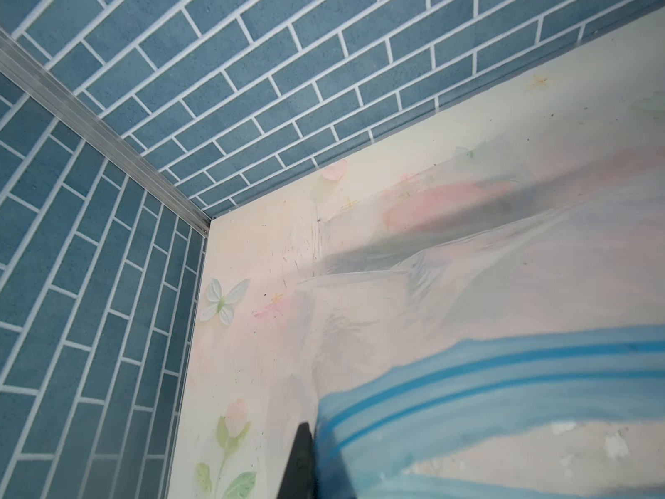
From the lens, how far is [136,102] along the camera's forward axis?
418 millimetres

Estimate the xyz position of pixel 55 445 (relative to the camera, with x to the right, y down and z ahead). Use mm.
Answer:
(-348, 229, 312)

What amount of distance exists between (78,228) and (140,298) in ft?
0.484

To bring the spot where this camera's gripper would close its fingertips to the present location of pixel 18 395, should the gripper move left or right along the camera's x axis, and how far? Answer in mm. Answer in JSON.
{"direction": "left", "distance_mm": 370}

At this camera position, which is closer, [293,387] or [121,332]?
[293,387]

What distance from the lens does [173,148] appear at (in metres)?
0.483

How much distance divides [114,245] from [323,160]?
420 millimetres

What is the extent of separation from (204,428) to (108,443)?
14.0cm

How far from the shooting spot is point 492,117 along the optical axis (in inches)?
18.21

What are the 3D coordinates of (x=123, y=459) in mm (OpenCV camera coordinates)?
(-309, 289, 375)

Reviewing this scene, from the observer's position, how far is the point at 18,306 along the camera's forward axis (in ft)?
1.086

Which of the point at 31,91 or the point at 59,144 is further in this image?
the point at 59,144

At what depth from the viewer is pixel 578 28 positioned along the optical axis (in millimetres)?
465

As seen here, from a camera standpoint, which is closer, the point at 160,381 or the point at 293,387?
the point at 293,387

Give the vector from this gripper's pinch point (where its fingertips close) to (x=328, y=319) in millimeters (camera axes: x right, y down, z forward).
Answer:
(-1, 38, 299)

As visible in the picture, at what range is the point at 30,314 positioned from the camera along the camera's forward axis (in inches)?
13.31

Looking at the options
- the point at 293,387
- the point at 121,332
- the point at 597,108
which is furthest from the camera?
the point at 121,332

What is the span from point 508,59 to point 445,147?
165 millimetres

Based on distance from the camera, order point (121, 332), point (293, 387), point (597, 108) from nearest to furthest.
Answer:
point (293, 387), point (597, 108), point (121, 332)

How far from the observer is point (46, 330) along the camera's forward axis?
1.142 ft

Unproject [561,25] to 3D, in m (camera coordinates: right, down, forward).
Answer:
(0.336, -0.309, 0.460)

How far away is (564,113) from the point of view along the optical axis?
0.420 meters

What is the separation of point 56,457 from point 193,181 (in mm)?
437

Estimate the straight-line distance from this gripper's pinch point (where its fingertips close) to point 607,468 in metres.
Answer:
0.294

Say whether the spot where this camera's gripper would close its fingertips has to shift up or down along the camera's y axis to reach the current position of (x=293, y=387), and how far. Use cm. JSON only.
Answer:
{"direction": "down", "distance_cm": 11.6}

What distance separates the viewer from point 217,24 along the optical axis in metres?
0.374

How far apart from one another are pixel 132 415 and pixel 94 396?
0.214ft
